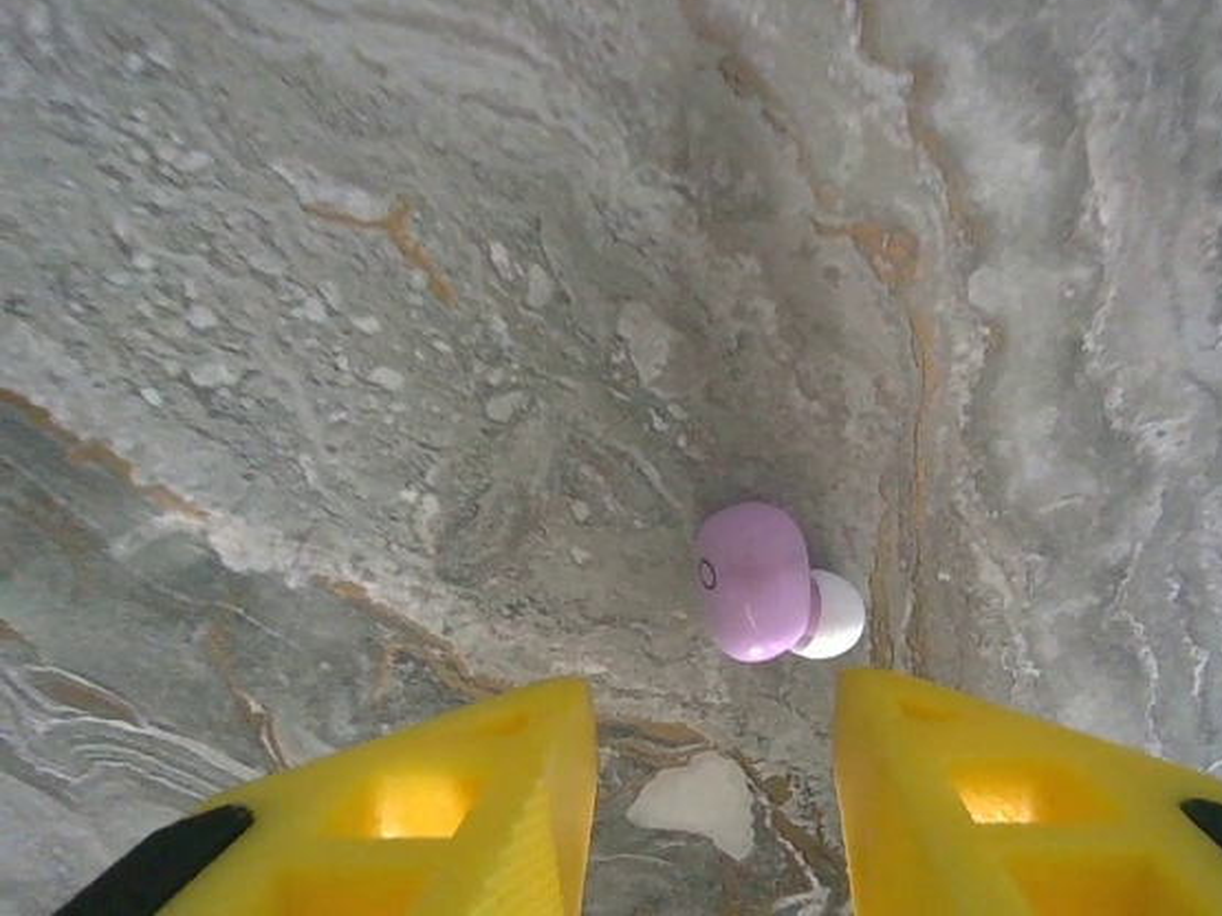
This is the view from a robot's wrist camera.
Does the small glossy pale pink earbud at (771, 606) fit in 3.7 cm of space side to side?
Yes.

